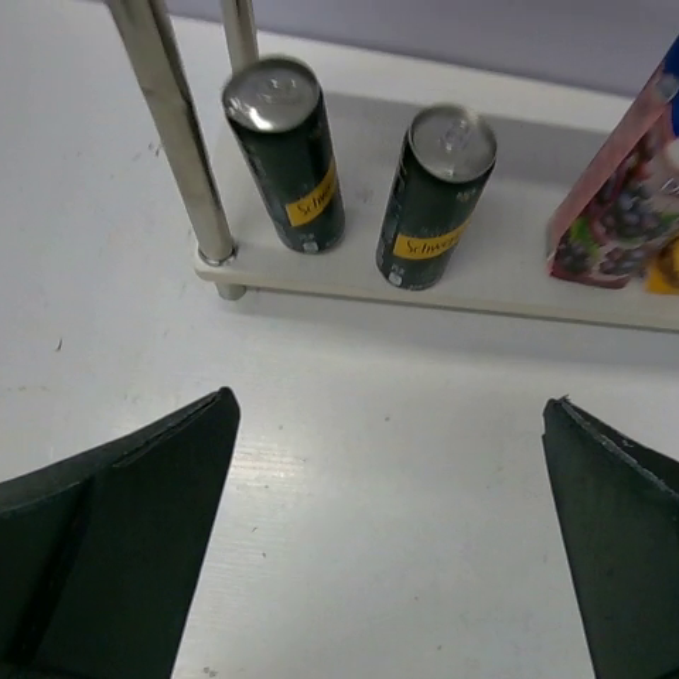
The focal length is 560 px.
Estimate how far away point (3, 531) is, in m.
0.066
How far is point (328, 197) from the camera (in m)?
0.383
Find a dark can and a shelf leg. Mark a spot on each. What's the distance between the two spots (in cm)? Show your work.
Dark can: at (273, 99), depth ≈ 31.1 cm
Shelf leg: at (140, 20), depth ≈ 23.9 cm
Gap in the image plane ≈ 4.1 cm
Depth gap = 31.1 − 23.9 = 7.2 cm
Total distance = √(gap in the image plane² + depth gap²) = √(4.1² + 7.2²) = 8.3 cm
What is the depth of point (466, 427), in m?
0.478
